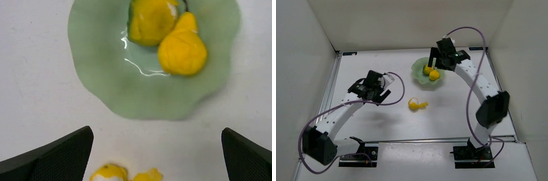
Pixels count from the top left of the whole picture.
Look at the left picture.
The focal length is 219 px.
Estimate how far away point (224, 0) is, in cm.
26.7
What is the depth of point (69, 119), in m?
0.383
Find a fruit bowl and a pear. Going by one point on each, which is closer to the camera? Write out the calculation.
Fruit bowl: at (98, 77), depth ~ 32.0 cm
Pear: at (182, 51), depth ~ 28.3 cm
Depths: 28.3 < 32.0
Closer to the camera: pear
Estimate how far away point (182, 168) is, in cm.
36.3
